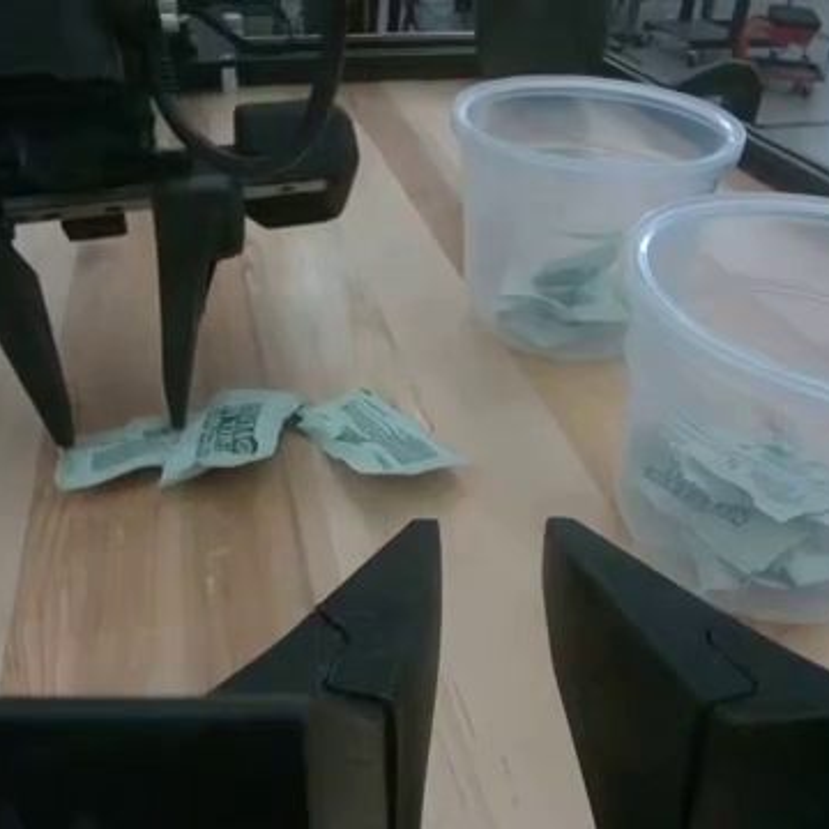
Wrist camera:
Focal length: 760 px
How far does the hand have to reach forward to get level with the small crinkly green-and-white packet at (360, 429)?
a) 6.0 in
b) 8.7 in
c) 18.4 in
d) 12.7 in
a
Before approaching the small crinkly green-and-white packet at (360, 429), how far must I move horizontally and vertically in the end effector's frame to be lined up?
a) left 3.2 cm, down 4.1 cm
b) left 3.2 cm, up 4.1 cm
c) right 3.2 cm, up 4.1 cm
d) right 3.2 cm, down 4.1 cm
a
